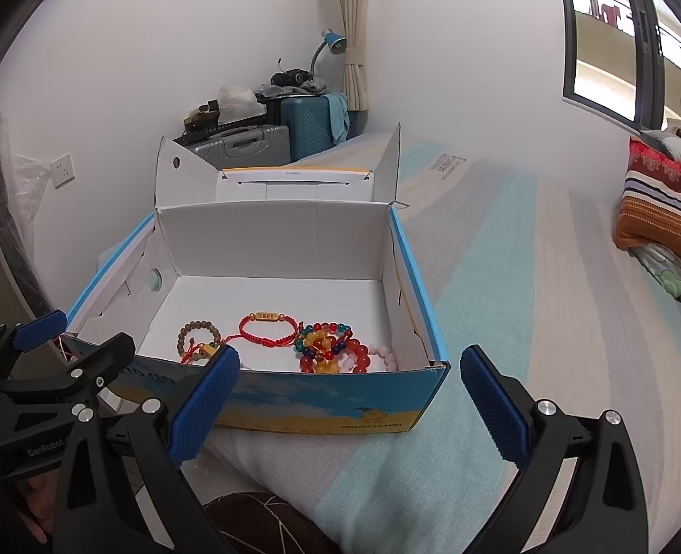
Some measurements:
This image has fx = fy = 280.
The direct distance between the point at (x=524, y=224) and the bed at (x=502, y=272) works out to 30.3 cm.
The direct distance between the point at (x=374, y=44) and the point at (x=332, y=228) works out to 130.4 cm.
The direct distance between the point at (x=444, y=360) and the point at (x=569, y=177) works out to 124.8 cm.
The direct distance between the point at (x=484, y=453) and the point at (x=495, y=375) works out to 19.2 cm.
